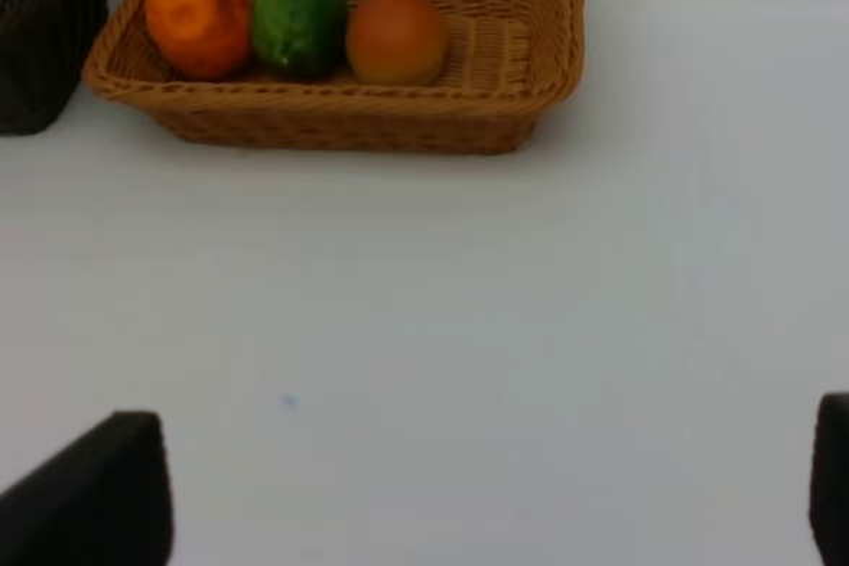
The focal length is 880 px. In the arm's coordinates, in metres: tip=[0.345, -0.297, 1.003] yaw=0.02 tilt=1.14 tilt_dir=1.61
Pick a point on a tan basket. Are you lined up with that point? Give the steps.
Tan basket: pixel (363, 126)
Where the gripper would land if lowered vertically: below the picture
Offset right in the picture ≈ -0.061 m
Offset up in the picture ≈ 0.337 m
Picture right, in the arm's axes = (cos(yaw), sin(yaw)) = (cos(0.02), sin(0.02)) = (1.000, 0.020)
Picture up, in the arm's axes = (-sin(yaw), cos(yaw)) = (-0.020, 1.000)
Move = offset right × picture right + offset up × picture up = -0.061 × (1.000, 0.020) + 0.337 × (-0.020, 1.000) = (-0.068, 0.336) m
Goal = tip + move = (0.345, -0.297) + (-0.068, 0.336) = (0.277, 0.039) m
Distance to move = √((-0.068)² + 0.336²) = 0.343 m
Lined up (within 0.02 m)? 0.343 ≥ 0.02, so no
